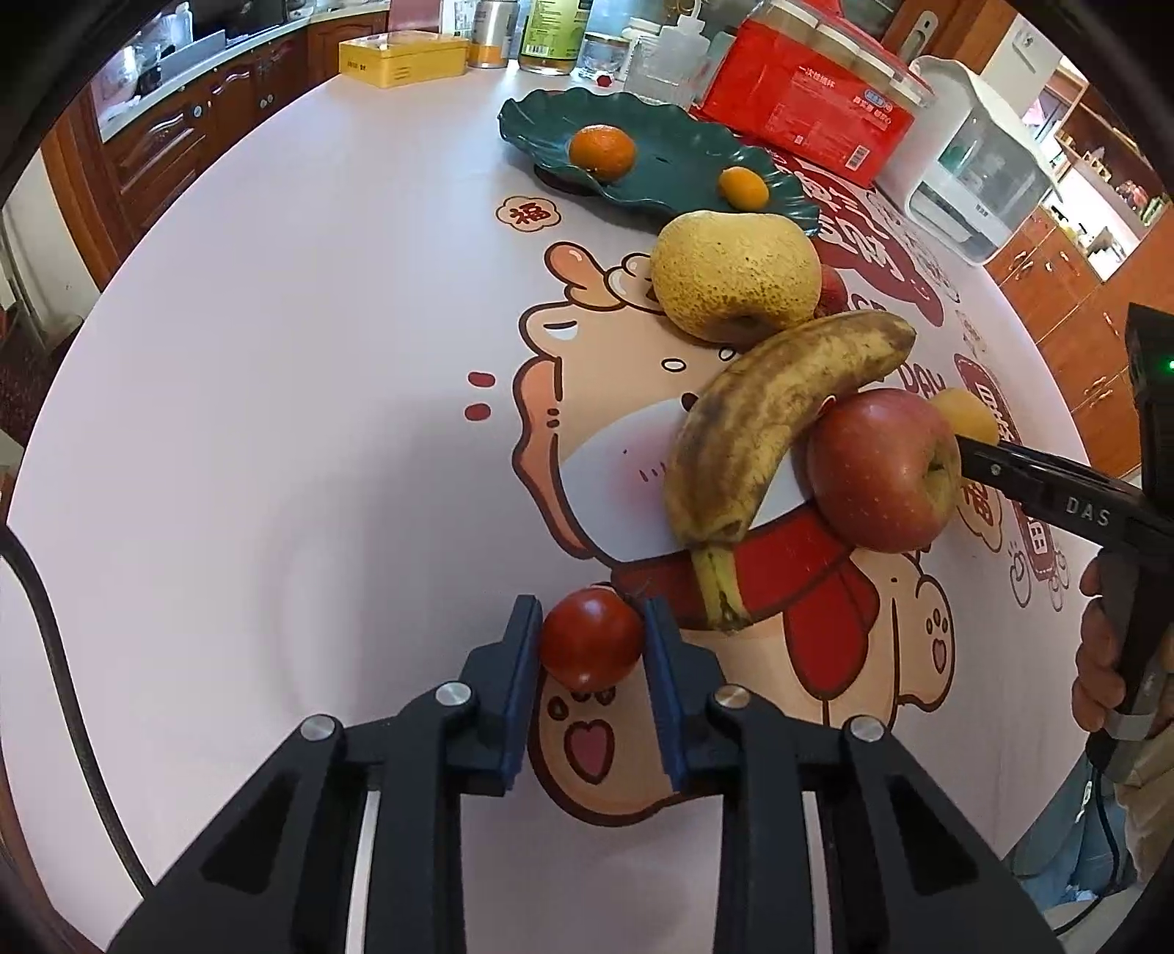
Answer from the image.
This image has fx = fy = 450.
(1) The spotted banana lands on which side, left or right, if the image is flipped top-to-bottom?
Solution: Right
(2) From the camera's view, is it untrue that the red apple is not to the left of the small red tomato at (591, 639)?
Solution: No
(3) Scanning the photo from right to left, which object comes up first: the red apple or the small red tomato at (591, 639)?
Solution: The red apple
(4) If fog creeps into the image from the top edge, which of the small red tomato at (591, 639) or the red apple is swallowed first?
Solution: The red apple
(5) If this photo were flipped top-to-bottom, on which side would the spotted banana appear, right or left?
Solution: Right
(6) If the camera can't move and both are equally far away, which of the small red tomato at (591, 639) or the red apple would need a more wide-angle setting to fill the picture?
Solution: The red apple
